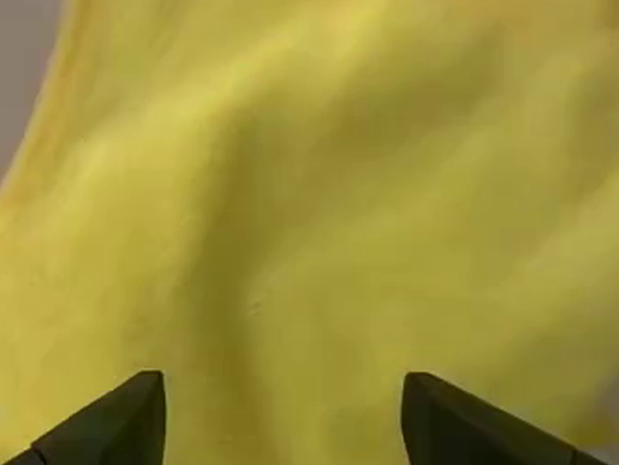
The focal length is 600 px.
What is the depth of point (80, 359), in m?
0.16
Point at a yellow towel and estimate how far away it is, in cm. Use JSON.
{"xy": [381, 203], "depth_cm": 15.0}
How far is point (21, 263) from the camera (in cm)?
15.4
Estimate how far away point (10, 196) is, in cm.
15.4
